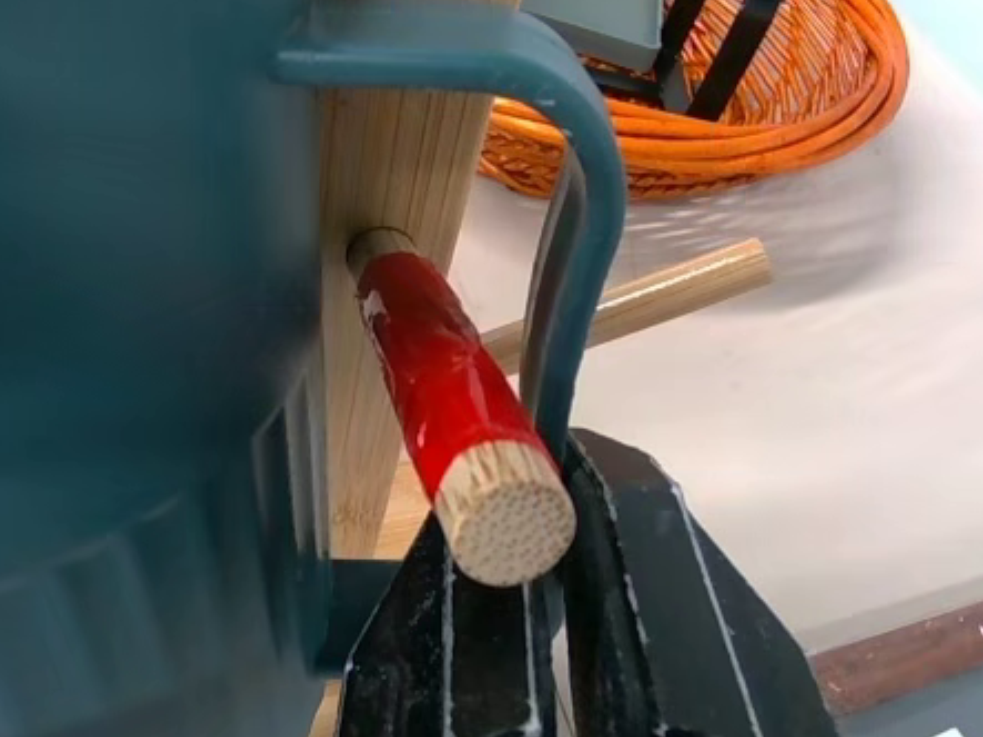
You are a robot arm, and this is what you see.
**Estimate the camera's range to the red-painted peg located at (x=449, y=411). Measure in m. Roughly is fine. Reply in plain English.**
The red-painted peg located at (x=449, y=411) appears at a camera distance of 0.07 meters.

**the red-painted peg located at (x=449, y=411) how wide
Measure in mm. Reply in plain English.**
Side to side, the width of the red-painted peg located at (x=449, y=411) is about 10 millimeters.

